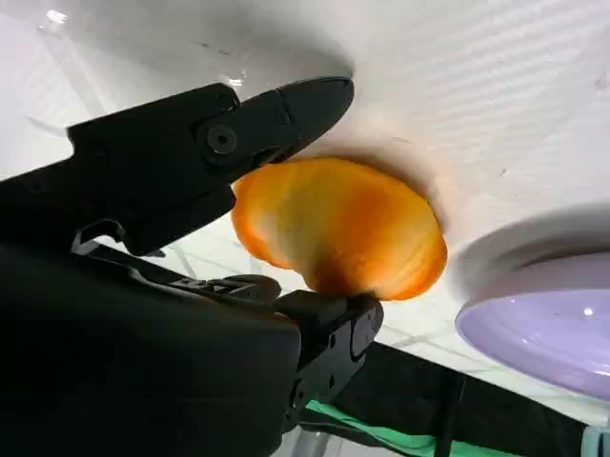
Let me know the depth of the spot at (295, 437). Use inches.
60.3 in
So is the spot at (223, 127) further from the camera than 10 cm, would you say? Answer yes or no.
no
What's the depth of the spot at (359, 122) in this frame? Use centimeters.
13.8 cm
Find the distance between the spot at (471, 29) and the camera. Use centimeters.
9.3 cm
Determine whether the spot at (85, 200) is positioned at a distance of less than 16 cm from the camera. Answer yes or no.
yes
